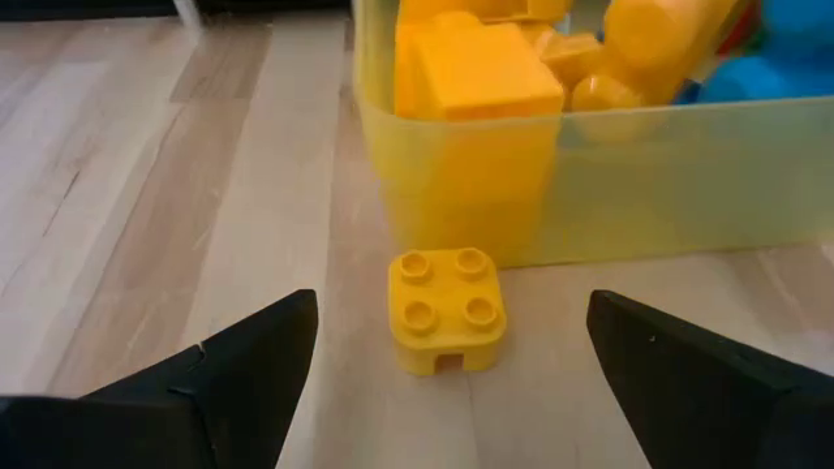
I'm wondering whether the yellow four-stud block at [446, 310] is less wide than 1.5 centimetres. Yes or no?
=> No
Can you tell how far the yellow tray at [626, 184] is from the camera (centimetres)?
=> Roughly 11.9 centimetres from the viewpoint.
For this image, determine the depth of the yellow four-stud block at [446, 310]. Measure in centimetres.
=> I'd say 11.6 centimetres.
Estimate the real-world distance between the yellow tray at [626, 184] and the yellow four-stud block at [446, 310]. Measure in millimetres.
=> Somewhere around 62 millimetres.
